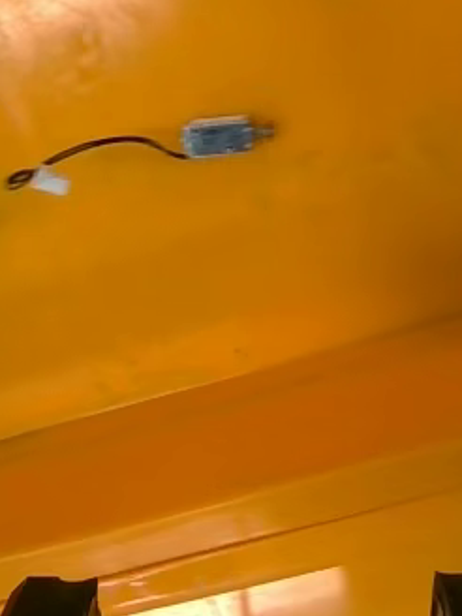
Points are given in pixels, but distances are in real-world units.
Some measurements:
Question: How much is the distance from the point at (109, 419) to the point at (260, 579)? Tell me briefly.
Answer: About 8.5 cm apart.

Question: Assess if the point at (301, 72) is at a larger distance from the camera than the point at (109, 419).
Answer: no

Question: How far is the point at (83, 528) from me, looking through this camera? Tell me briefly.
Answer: Roughly 22.2 cm.

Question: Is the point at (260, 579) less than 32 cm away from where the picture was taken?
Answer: yes

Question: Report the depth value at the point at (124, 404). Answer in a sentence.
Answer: The point at (124, 404) sits about 27.6 cm away.

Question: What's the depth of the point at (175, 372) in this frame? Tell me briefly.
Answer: 26.9 cm, roughly.

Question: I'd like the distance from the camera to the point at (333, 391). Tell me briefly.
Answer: Estimated at 24.2 cm.

